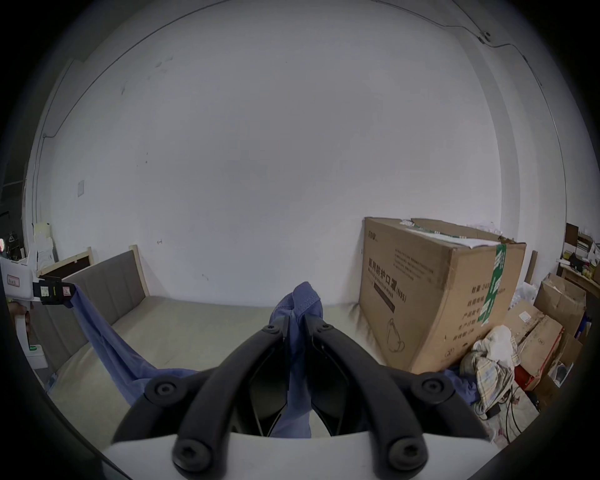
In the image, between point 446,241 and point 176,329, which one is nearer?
point 446,241

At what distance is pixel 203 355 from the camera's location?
57.0cm

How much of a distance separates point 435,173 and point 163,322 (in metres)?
1.809

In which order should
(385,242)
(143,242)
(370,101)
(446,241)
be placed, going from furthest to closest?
(143,242), (370,101), (385,242), (446,241)

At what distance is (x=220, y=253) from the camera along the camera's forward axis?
949 mm

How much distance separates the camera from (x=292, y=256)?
3.123 ft

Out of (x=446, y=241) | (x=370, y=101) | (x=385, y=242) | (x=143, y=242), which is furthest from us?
(x=143, y=242)

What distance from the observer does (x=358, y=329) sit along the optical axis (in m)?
0.755

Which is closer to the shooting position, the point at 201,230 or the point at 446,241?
the point at 446,241

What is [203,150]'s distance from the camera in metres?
0.823

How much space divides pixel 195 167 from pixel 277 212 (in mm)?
555

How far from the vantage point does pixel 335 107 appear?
77.2cm

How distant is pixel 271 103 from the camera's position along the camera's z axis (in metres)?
0.769

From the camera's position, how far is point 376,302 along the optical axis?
2.410 feet

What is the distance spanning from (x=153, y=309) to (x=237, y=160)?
1061mm

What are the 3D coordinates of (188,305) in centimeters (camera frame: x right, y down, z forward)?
(-71.0, 41.2, 94.4)

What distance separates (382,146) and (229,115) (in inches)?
33.93

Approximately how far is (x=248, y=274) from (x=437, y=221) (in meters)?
1.146

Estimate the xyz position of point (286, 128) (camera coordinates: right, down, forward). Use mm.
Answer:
(-72, -583, 804)

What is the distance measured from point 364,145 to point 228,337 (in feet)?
3.848

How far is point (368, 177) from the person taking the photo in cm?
85.7

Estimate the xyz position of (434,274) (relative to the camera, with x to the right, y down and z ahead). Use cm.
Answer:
(34.0, 8.5, 36.2)
